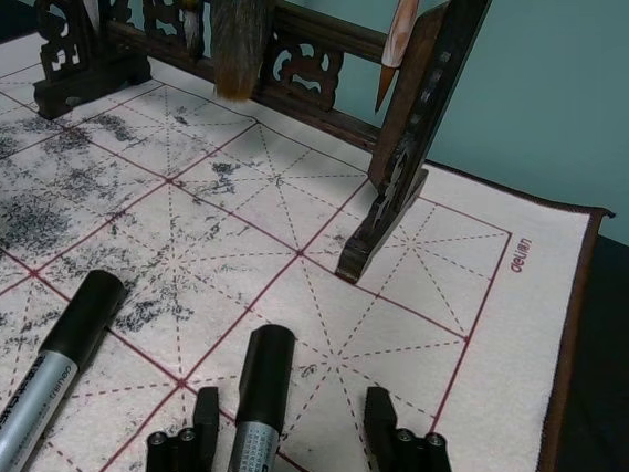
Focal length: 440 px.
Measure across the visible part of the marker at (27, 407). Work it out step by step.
True span ~ 1.6 cm
Edges: (11, 397), (48, 420)
Span in pixels = sqrt((48 - 11)**2 + (420 - 397)**2) = 44 px
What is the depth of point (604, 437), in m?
0.186
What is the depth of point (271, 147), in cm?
31.8
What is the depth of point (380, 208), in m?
0.218
